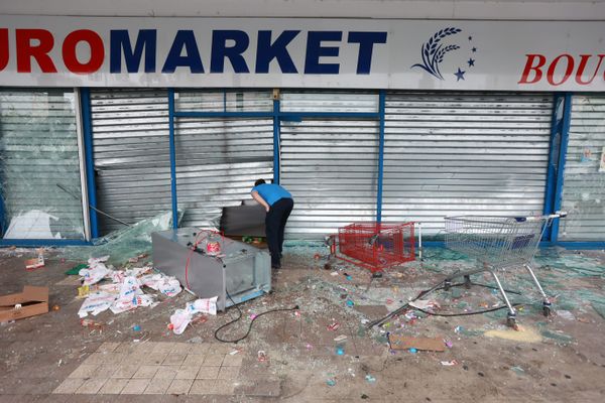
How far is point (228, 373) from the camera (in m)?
3.34
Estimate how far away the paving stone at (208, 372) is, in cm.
334.8
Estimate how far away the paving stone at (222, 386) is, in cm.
315.0
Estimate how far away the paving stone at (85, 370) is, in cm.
338.9
